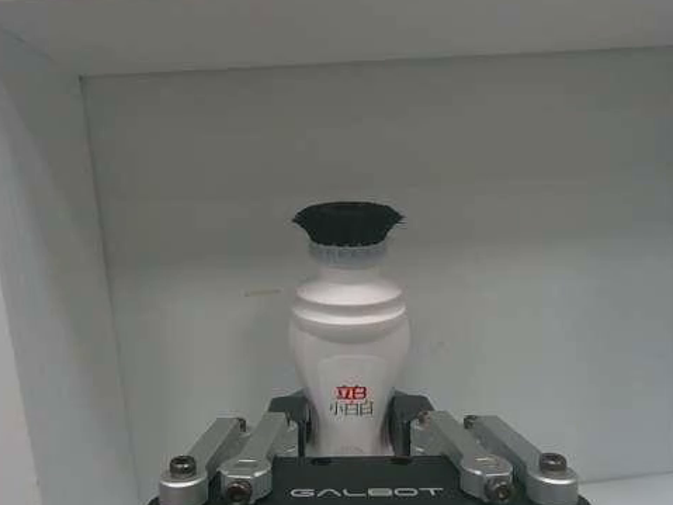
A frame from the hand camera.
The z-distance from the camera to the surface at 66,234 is 0.191 metres.
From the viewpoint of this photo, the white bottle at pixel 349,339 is 0.185 metres away.
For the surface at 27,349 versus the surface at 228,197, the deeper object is the surface at 228,197.
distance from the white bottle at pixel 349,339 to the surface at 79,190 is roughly 0.117 metres
